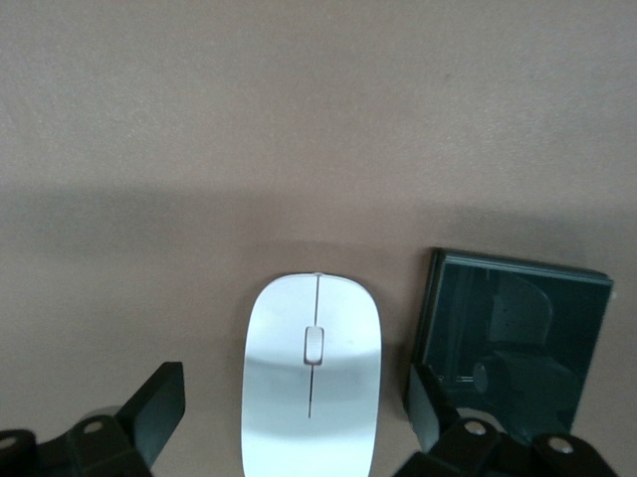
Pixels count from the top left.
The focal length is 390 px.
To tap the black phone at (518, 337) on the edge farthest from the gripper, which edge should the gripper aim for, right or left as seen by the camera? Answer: right
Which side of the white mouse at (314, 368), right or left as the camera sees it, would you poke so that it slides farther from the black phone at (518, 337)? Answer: right
